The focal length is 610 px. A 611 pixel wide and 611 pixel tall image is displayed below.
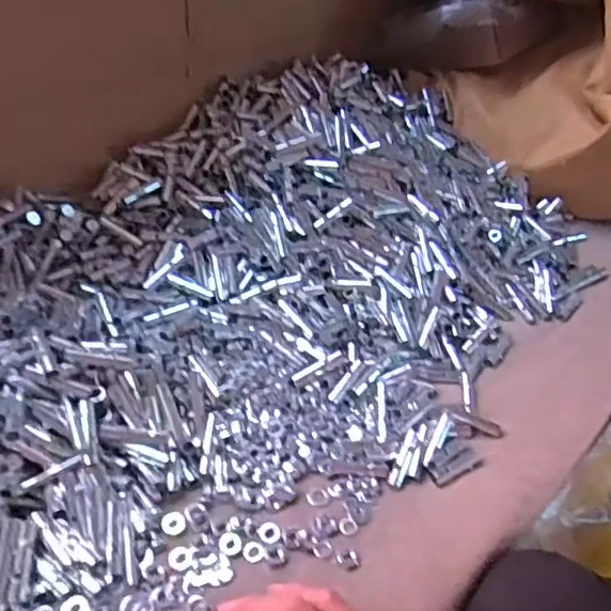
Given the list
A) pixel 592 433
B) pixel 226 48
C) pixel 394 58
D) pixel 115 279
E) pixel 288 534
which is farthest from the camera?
pixel 394 58

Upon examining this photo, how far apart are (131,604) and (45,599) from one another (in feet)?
0.160

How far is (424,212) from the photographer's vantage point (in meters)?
0.600

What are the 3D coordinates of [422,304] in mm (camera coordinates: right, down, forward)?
(107, 0, 547)

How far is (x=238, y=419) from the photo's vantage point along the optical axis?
1.511ft

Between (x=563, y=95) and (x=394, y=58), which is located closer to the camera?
(x=563, y=95)

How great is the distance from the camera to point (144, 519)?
15.94 inches

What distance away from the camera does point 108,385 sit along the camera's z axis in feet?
1.439

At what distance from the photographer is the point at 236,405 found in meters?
0.466

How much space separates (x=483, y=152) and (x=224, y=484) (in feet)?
1.560

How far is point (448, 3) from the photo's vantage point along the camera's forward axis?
2.222 ft

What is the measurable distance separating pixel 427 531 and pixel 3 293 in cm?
36.8

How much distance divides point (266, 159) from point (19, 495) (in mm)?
351

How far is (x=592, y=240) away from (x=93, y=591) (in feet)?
1.936

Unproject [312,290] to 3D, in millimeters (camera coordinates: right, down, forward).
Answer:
(7, -13, 526)

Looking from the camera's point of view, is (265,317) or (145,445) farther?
(265,317)

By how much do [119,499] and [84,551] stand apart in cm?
3.6

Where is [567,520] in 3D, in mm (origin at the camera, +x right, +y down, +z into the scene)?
(235, 193, 520)

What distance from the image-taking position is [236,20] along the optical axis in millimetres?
655

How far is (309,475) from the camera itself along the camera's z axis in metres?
0.442

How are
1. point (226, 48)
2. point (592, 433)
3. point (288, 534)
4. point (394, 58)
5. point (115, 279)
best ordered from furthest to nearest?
point (394, 58), point (226, 48), point (115, 279), point (592, 433), point (288, 534)

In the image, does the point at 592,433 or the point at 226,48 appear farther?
the point at 226,48

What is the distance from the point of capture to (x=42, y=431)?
16.05 inches
